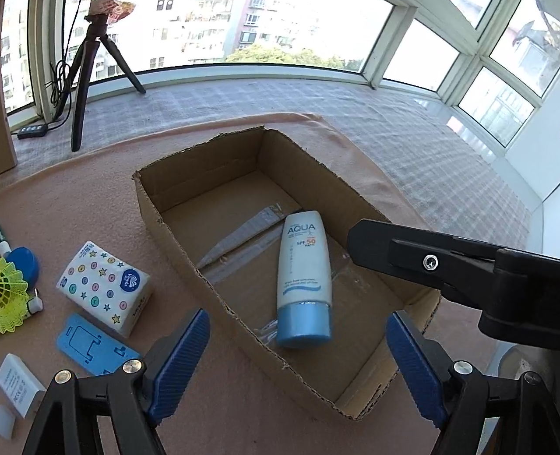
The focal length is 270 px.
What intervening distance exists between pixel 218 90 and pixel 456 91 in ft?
4.284

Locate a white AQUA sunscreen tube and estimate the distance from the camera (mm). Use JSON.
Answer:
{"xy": [304, 276], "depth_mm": 223}

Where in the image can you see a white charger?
[19, 383]

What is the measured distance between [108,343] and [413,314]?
0.279 m

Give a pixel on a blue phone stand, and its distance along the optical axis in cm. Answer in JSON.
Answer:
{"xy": [96, 343], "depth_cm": 16.6}

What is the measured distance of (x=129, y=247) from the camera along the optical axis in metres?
0.234

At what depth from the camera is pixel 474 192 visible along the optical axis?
20.92 inches

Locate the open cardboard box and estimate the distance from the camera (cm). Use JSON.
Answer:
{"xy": [166, 227], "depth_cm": 18.2}

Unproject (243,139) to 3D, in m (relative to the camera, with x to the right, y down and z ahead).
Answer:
(-0.041, -0.098, 0.289)

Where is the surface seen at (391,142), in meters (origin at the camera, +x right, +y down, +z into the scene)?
(0.239, -0.186, 0.532)

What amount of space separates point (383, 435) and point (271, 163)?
1.042 ft

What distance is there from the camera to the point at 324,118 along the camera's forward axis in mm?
512

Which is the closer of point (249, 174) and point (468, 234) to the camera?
point (249, 174)

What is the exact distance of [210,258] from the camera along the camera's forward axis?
245 mm

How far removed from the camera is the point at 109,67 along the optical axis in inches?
15.02

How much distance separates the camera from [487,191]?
1.896 feet

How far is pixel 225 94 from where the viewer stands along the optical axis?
475mm

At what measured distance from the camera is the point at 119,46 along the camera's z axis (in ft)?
1.181

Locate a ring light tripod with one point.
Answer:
(87,65)

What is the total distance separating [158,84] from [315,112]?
32.9 centimetres

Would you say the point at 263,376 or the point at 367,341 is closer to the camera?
the point at 263,376

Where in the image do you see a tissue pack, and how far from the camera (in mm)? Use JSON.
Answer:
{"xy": [103, 287], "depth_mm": 176}

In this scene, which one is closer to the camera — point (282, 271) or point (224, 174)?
point (282, 271)
